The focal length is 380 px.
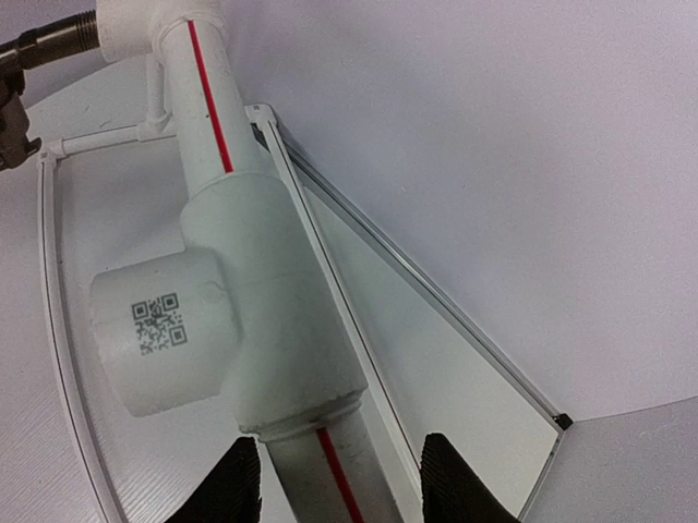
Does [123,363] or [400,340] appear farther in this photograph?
[400,340]

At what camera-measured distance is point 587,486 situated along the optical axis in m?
0.433

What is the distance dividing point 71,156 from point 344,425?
0.631 metres

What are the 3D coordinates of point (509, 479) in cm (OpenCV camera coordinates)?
(27.0, 34.9, 49.3)

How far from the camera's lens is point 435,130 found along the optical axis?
1.469ft

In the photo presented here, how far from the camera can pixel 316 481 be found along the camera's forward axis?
74 mm

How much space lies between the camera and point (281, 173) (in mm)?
583

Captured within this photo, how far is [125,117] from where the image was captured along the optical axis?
0.548 meters

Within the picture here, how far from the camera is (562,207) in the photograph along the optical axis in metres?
0.391

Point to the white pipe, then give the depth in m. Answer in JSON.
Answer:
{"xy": [327, 479], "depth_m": 0.074}

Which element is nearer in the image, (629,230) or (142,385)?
(142,385)

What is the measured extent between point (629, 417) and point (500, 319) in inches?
11.88

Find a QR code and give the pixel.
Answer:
(164, 327)

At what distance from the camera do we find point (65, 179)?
46.6 cm

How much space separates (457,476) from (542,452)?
0.633m

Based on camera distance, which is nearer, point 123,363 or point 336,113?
point 123,363

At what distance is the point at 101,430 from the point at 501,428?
22.58 inches

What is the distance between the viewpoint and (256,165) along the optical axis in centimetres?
10.5

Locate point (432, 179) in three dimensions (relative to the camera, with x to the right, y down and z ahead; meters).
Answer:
(0.125, -0.114, 0.498)
